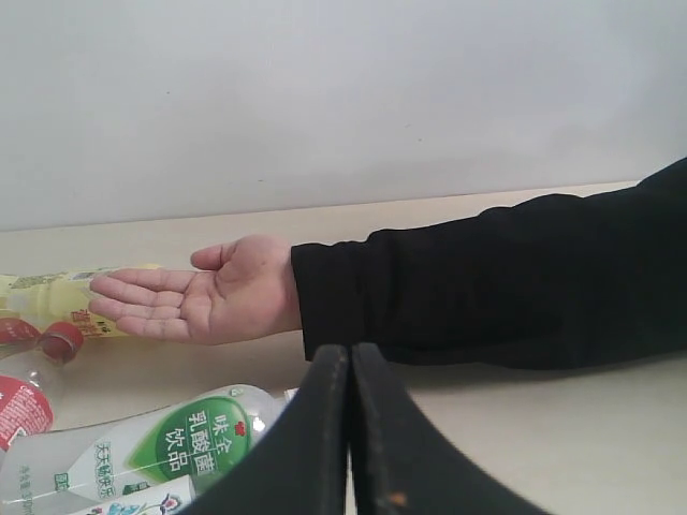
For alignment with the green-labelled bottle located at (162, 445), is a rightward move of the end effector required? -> No.
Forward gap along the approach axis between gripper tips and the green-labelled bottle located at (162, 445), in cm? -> Approximately 12.9 centimeters.
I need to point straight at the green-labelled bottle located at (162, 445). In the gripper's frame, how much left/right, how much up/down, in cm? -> Left: 9.6 centimeters, then down: 13.1 centimeters.
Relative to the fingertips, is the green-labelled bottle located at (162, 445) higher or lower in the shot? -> Lower.
